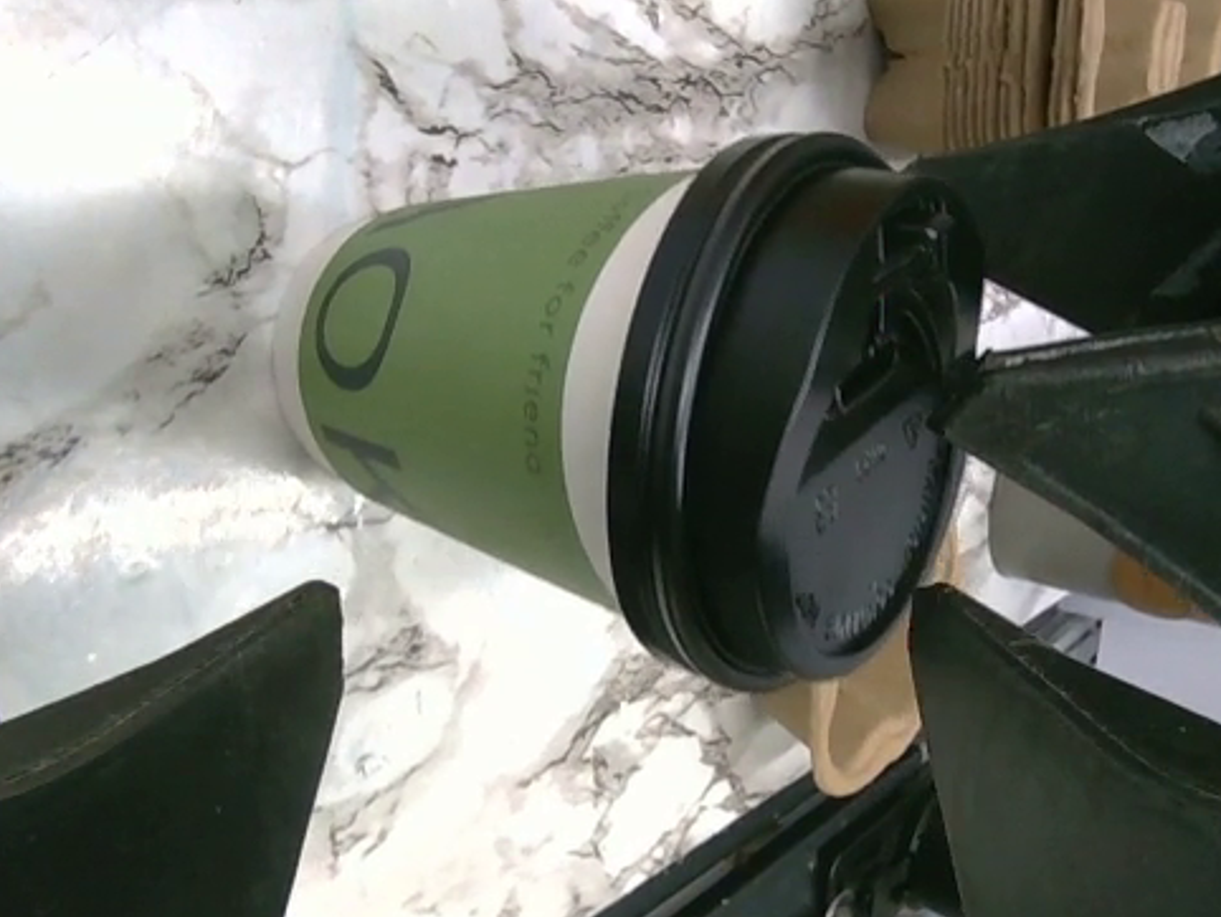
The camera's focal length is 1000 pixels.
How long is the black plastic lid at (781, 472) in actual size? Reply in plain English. The real-world length of the black plastic lid at (781, 472) comes to approximately 8.0 centimetres.
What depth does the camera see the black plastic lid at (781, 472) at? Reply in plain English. The black plastic lid at (781, 472) has a depth from the camera of 12.4 centimetres.
